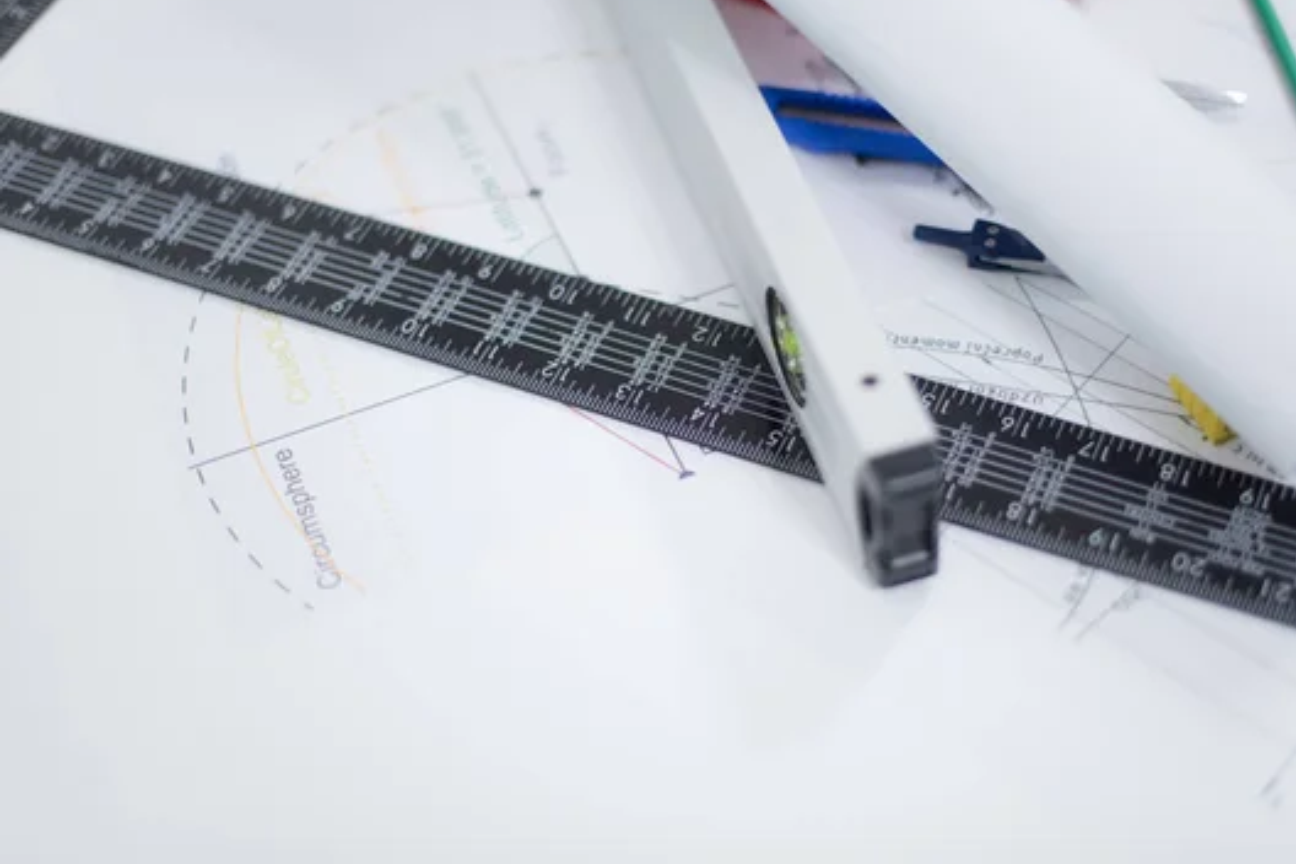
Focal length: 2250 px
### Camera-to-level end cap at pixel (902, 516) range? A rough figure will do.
about 29 inches

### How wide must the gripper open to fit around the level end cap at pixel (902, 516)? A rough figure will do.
about 1 inch

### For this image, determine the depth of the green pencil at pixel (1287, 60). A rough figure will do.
about 35 inches

